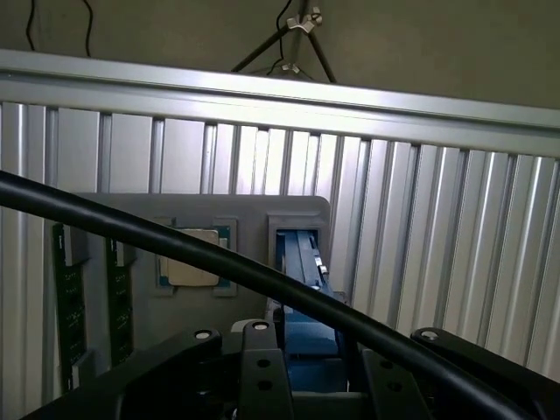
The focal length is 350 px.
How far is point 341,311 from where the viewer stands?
0.09m

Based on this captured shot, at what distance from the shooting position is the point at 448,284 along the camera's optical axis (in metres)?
0.28

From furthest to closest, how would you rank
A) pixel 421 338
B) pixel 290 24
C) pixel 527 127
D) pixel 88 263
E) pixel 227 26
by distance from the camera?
1. pixel 227 26
2. pixel 290 24
3. pixel 527 127
4. pixel 88 263
5. pixel 421 338

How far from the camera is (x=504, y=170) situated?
0.908 feet

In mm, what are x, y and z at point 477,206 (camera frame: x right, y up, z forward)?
(161, 6, 279)

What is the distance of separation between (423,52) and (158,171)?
1.17m

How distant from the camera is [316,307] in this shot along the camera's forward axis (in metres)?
0.09

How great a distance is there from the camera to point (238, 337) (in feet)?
0.37

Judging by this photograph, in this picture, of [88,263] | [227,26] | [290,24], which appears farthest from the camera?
[227,26]

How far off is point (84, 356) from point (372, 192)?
249 mm

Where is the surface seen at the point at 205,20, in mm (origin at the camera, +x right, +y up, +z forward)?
(-235, 610, 1078)

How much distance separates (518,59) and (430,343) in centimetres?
141.9

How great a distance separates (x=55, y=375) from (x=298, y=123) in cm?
28.3

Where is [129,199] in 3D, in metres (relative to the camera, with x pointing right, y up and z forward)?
(-0.111, 0.010, 0.252)

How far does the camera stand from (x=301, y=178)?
10.56 inches

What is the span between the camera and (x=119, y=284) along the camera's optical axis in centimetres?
25.1

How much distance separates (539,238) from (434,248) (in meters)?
0.09

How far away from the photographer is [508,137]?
0.898 ft

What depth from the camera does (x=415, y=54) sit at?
1143 millimetres

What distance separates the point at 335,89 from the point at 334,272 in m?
0.14

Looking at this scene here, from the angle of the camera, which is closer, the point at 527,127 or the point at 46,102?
the point at 46,102

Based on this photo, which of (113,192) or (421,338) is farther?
(113,192)

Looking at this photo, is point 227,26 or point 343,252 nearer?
point 343,252
